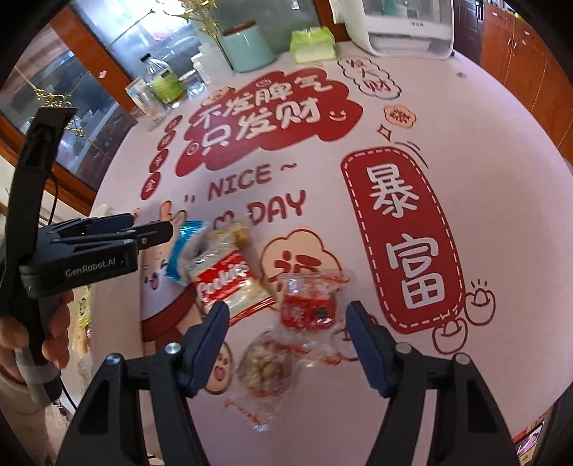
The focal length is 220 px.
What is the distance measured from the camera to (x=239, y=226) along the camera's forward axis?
0.22 meters

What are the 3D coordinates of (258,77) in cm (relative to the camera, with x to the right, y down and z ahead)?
(-6.4, -38.0, 38.1)

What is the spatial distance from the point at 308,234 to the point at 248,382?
14.6 centimetres

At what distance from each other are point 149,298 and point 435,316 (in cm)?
32.5

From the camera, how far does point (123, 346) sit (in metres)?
0.18

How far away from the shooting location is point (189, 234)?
0.23m

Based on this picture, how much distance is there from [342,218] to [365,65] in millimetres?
365

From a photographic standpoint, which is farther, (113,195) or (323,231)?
(113,195)

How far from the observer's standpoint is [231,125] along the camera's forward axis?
12.67 inches

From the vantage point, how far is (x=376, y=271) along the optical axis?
7.18 inches

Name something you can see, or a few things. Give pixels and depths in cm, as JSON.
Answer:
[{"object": "red-wrapped snack", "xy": [310, 299], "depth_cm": 16.0}]

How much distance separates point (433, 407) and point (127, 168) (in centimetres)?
68.1

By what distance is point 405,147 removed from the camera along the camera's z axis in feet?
0.72

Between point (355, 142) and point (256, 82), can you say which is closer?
point (355, 142)

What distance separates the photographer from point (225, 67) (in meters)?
0.39

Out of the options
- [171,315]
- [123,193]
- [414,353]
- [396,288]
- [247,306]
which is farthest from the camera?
[123,193]

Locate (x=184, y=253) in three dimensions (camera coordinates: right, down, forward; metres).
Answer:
(-0.111, 0.007, 0.218)

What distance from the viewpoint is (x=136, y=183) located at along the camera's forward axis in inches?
14.02
